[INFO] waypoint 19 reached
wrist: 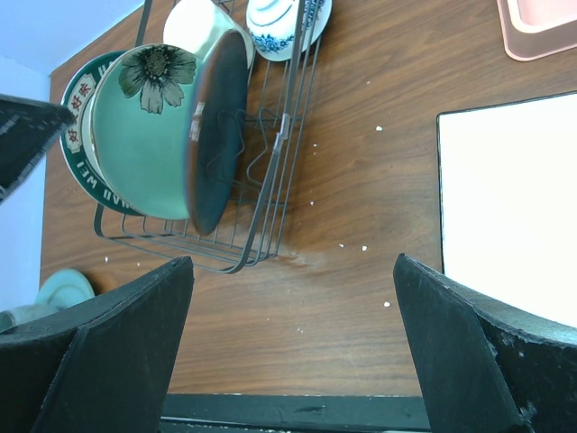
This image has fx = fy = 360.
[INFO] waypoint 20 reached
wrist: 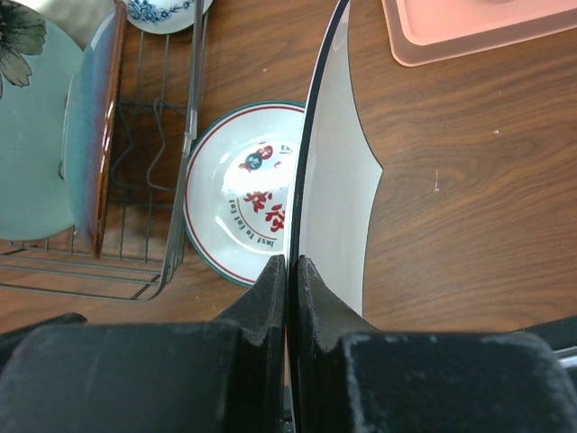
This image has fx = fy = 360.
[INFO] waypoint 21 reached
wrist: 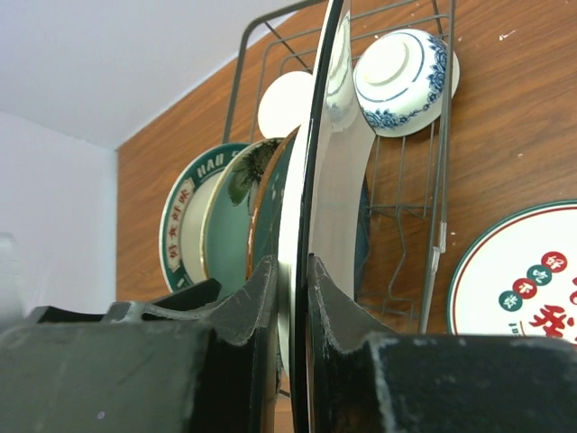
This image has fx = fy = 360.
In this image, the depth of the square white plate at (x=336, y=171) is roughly 6.9 inches.
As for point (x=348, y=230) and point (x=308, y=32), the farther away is point (x=308, y=32).
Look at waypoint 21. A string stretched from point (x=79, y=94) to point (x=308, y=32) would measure 18.0 inches.
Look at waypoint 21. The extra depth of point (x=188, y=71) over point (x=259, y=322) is 22.2 inches.
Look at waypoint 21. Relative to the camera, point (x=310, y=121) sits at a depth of 4.6 inches.
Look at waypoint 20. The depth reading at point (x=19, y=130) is 12.1 inches.
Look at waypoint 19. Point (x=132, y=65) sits 14.3 inches from the camera.
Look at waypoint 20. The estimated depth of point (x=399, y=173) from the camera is 15.2 inches.
